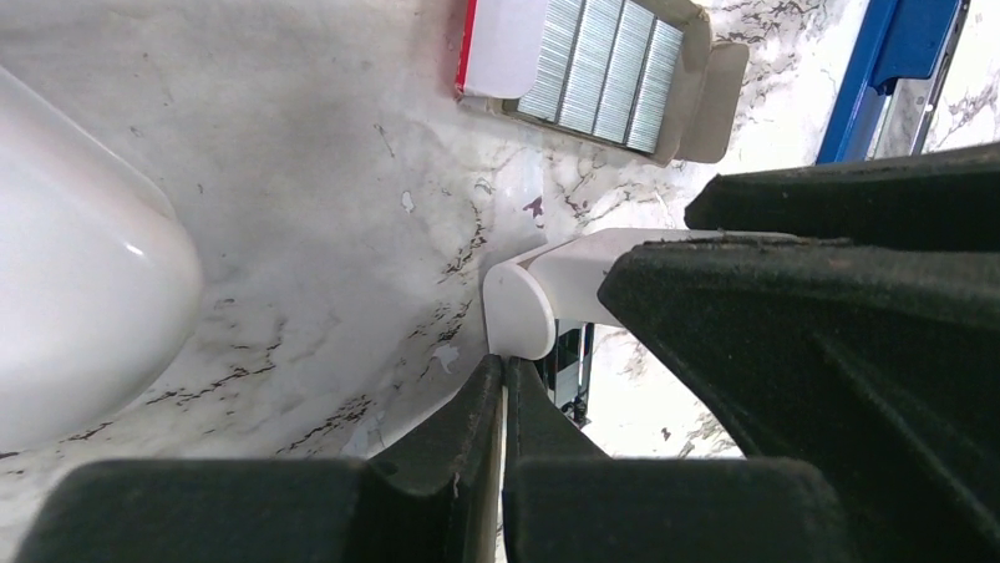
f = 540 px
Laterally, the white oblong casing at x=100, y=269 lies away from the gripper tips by 3cm left.
